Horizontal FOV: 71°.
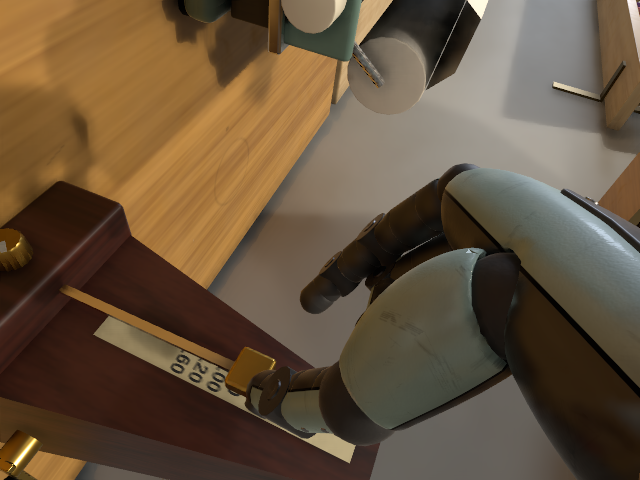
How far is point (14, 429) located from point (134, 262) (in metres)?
0.100

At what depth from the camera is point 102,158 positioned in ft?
0.856

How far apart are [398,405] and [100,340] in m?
0.169

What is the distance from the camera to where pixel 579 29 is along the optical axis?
44.49 inches

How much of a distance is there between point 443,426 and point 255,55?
395 millimetres

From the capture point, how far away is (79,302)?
0.705ft

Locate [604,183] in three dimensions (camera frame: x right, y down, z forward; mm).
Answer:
(461, -92, 729)

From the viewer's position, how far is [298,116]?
588mm

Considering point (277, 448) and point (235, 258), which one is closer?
point (277, 448)

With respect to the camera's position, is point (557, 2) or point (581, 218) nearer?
point (581, 218)

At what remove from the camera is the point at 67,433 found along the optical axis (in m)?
0.208

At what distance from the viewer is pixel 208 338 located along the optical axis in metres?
0.219

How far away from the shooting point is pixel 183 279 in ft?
0.771

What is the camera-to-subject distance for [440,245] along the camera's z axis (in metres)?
0.134

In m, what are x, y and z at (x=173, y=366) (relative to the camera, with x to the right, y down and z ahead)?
(-0.067, 0.058, 0.206)

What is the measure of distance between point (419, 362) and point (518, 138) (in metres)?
0.803

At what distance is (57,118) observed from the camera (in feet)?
0.723

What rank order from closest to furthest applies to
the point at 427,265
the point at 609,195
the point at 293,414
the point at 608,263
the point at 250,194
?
the point at 608,263 < the point at 427,265 < the point at 293,414 < the point at 250,194 < the point at 609,195

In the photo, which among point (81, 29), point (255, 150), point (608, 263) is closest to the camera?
point (608, 263)

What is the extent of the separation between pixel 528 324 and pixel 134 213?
29.5 centimetres

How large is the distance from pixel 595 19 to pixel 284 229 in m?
1.132

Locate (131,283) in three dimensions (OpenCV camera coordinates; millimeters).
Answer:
(-95, 22, 227)

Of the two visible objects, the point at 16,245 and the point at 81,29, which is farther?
the point at 81,29
